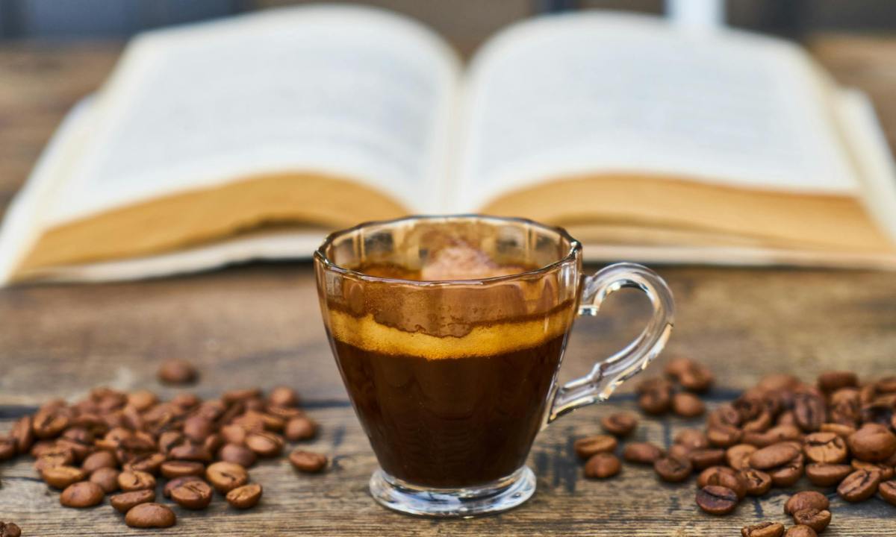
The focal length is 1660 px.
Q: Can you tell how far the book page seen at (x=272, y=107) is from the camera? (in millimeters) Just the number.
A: 646
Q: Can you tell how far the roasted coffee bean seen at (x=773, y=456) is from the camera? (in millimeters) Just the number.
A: 385
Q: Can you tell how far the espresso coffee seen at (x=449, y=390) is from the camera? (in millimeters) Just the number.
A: 366
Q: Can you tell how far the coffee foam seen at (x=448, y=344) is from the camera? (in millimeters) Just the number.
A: 360
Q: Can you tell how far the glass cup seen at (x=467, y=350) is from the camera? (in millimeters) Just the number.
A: 362
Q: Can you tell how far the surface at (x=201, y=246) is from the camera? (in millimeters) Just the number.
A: 594
